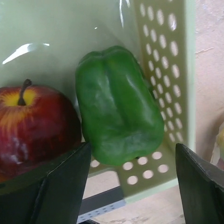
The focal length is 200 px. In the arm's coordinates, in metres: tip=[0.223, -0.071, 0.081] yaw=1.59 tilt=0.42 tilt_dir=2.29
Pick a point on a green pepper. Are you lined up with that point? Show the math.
Green pepper: at (117, 112)
Going straight down, the gripper lands at: (131, 143)
Offset right in the image ≈ -0.008 m
Offset up in the image ≈ 0.022 m
Image right, in the arm's axes = (cos(yaw), sin(yaw)) = (cos(1.59), sin(1.59)) = (-0.019, 1.000)
Image up, in the arm's axes = (-sin(yaw), cos(yaw)) = (-1.000, -0.019)
Move = offset right * image right + offset up * image up = -0.008 * (-0.019, 1.000) + 0.022 * (-1.000, -0.019) = (-0.022, -0.008) m
Goal = tip + move = (0.223, -0.071) + (-0.022, -0.008) = (0.201, -0.079) m
Distance to move = sqrt((-0.022)^2 + (-0.008)^2) = 0.023 m
Lined up (within 0.02 m)? 0.023 >= 0.02, so no
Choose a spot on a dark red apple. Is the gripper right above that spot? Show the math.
Dark red apple: at (24, 126)
Going straight down, the gripper lands at: (131, 143)
Offset right in the image ≈ -0.068 m
Offset up in the image ≈ 0.024 m
Image right, in the arm's axes = (cos(yaw), sin(yaw)) = (cos(1.59), sin(1.59)) = (-0.019, 1.000)
Image up, in the arm's axes = (-sin(yaw), cos(yaw)) = (-1.000, -0.019)
Move = offset right * image right + offset up * image up = -0.068 * (-0.019, 1.000) + 0.024 * (-1.000, -0.019) = (-0.023, -0.068) m
Goal = tip + move = (0.223, -0.071) + (-0.023, -0.068) = (0.200, -0.139) m
Distance to move = sqrt((-0.023)^2 + (-0.068)^2) = 0.072 m
Lined up (within 0.02 m)? 0.072 >= 0.02, so no
